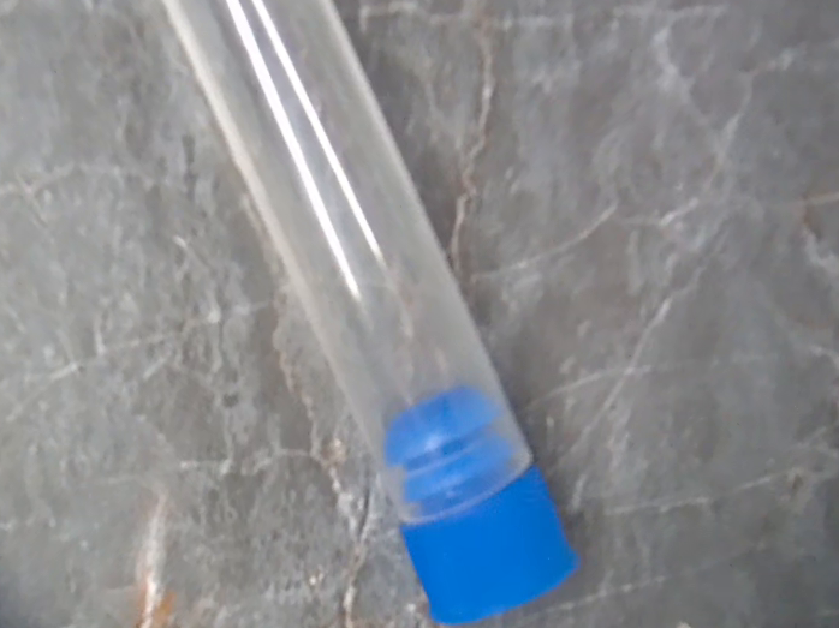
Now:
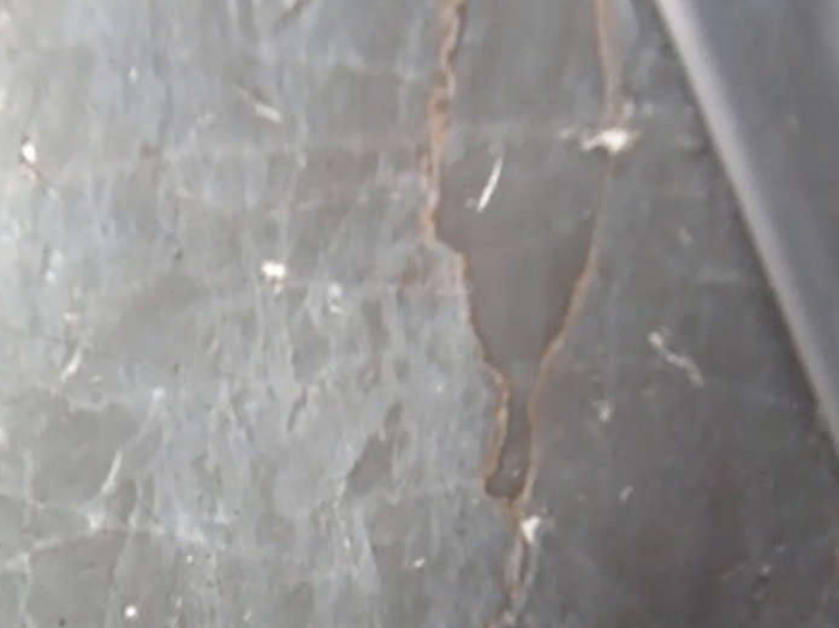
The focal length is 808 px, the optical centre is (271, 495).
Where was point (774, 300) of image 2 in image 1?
out of view
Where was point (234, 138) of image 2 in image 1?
out of view
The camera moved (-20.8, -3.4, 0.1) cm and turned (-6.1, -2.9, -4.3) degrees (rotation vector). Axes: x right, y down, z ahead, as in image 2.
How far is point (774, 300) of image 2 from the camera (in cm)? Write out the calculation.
Same point in image 1: out of view, so can't triangulate
Depth by eye ~ 8.2 cm
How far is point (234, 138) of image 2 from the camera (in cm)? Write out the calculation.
Same point in image 1: out of view, so can't triangulate
Depth by eye ~ 7.9 cm
